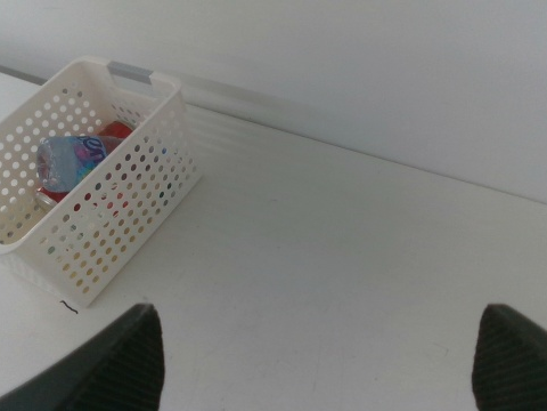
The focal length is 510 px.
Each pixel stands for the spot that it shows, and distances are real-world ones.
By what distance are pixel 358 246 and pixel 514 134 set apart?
200 millimetres

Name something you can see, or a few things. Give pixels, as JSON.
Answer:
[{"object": "red can", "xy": [117, 130]}, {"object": "small clear water bottle", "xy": [80, 154]}]

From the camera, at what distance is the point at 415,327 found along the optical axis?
1.658 ft

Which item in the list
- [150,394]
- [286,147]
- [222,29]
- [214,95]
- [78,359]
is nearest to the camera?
[78,359]

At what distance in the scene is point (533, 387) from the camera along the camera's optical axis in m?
0.091

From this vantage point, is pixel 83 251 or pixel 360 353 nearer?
pixel 360 353

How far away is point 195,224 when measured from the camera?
0.643 metres

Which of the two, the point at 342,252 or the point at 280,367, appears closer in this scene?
the point at 280,367

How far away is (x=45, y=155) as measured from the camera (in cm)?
62.1

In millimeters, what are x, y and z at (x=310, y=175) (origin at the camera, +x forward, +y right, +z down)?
(664, 48, -39)

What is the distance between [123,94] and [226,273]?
0.910ft

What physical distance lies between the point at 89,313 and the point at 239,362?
0.189 meters

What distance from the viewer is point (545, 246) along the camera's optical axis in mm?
538

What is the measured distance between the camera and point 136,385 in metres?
0.102

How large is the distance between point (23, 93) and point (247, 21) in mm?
500

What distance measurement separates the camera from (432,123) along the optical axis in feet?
1.884

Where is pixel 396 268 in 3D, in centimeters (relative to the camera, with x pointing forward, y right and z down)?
(55.2, 13.2, 6.8)

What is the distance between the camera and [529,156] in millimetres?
538
